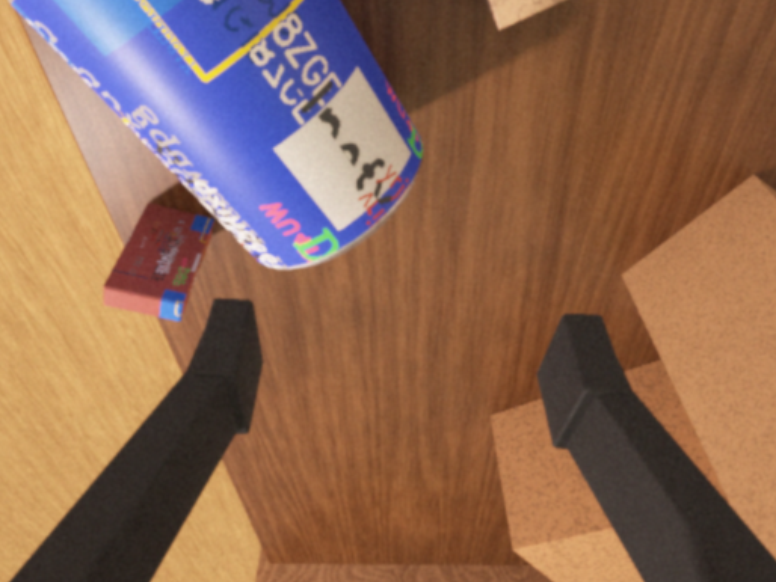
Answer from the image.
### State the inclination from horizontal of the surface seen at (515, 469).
~90°

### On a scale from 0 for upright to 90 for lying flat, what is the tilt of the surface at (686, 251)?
~0°

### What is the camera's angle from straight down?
~45°

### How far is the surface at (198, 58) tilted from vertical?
~77°

